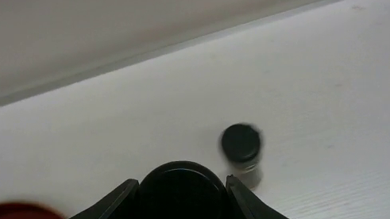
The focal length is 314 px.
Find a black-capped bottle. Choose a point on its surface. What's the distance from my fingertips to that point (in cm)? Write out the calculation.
Where the fingertips would meet: at (182, 185), depth ≈ 14.9 cm
Black-capped bottle: at (181, 211), depth ≈ 12.8 cm
Ahead = object depth - fingertip depth = 12.8 - 14.9 = -2.1 cm
Right of the fingertips ≈ 0.0 cm
Down from the fingertips ≈ 0.8 cm
Straight-line distance = sqrt(ahead^2 + right^2 + down^2) = sqrt((-2.1)^2 + 0.0^2 + 0.8^2) = 2.2 cm
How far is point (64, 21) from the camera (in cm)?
44.1
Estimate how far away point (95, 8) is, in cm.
42.9
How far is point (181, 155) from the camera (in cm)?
41.5
